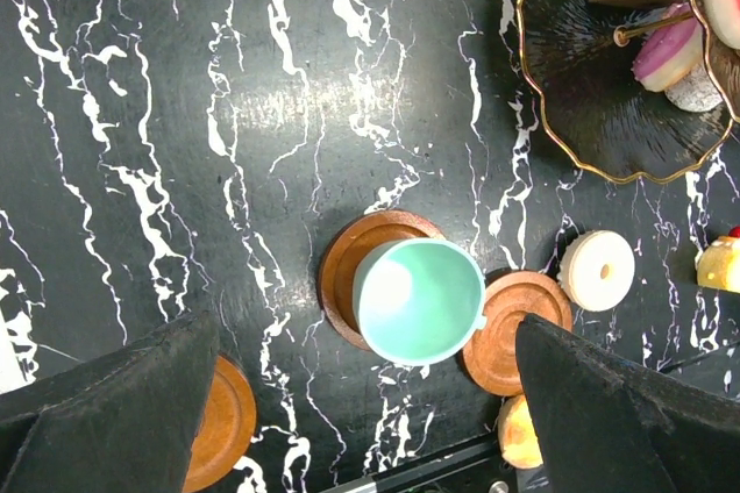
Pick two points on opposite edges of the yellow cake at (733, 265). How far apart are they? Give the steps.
True size: about 6.3 cm
Edges: (733, 228), (733, 292)
Size in pixels = 292 - 228 = 64 px
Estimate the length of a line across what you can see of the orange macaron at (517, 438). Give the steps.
True size: about 6.2 cm
Edges: (508, 400), (525, 469)
Size in pixels = sqrt((525 - 508)^2 + (469 - 400)^2) = 71 px
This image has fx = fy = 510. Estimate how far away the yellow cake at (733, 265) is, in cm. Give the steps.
Depth = focal length * true size / size in pixels = 510 * 6.3 / 64 = 50.2 cm
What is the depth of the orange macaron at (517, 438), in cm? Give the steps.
Depth = focal length * true size / size in pixels = 510 * 6.2 / 71 = 44.5 cm
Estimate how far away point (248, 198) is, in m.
0.347
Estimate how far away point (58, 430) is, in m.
0.074
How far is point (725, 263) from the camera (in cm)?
47.4
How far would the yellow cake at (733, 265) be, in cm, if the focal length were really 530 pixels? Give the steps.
Depth = focal length * true size / size in pixels = 530 * 6.3 / 64 = 52.2 cm
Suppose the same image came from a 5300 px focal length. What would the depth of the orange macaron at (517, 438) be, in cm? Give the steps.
Depth = focal length * true size / size in pixels = 5300 * 6.2 / 71 = 462.8 cm
